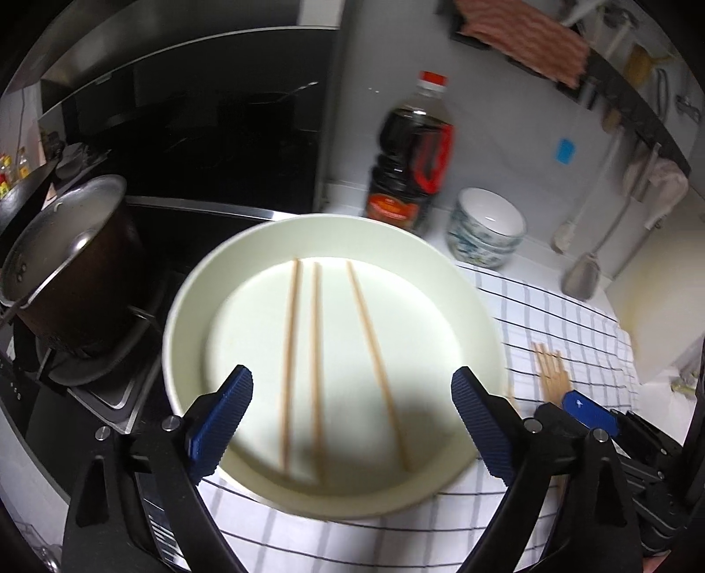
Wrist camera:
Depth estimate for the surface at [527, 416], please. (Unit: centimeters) Approximately 26 centimetres.
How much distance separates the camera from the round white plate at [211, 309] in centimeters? Approximately 25 centimetres.
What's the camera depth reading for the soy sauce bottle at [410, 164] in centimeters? Approximately 31 centimetres.
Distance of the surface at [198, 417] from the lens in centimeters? Approximately 7 centimetres.
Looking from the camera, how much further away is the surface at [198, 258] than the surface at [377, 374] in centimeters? Approximately 9 centimetres.
